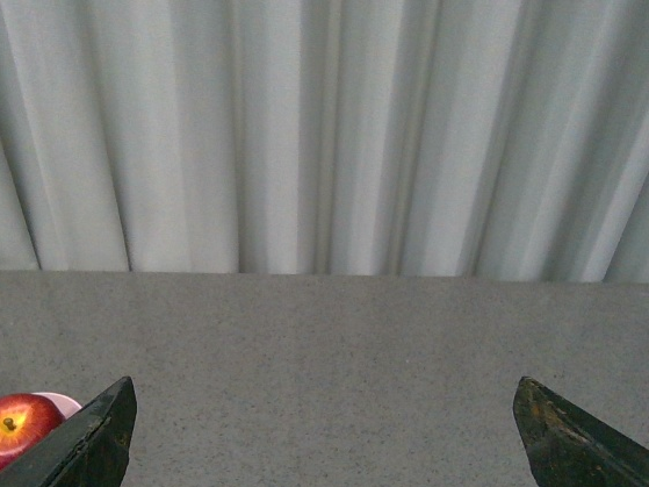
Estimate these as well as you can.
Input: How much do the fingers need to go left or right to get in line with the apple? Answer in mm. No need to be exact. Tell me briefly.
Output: Something like 211 mm left.
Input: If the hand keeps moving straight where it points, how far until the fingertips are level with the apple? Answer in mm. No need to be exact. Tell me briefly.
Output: About 177 mm along the axis.
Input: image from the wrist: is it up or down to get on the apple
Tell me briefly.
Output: Down in the wrist-cam view.
